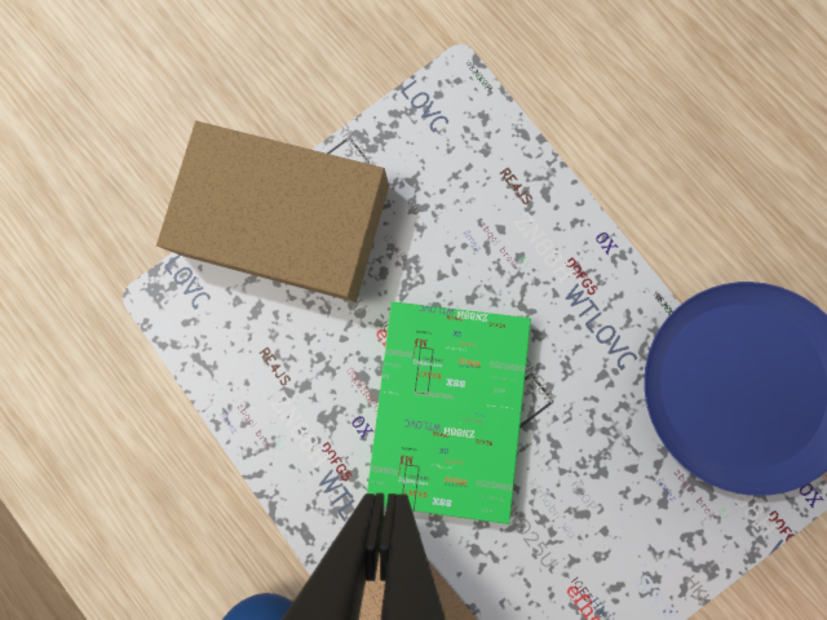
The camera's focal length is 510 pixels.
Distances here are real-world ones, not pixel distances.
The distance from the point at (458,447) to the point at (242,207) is 23.4 centimetres.
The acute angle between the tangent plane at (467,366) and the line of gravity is 90 degrees.
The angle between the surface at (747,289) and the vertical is 54 degrees.
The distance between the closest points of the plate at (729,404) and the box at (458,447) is 8.7 centimetres.
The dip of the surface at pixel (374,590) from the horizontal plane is 0 degrees.
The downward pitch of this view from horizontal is 85 degrees.
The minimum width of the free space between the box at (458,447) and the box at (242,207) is 2.8 centimetres.
